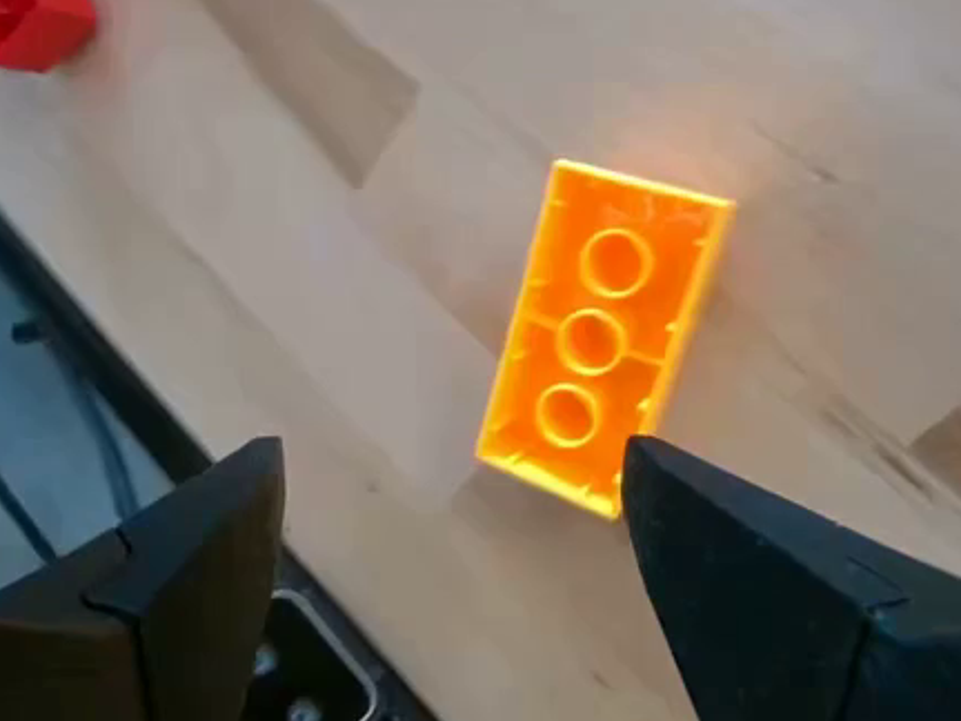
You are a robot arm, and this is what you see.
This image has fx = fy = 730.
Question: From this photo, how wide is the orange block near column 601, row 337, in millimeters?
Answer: roughly 32 millimeters

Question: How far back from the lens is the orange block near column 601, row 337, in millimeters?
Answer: 140 millimeters.

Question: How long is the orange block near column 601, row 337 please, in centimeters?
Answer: I'd put the orange block near column 601, row 337 at 6.3 centimeters.

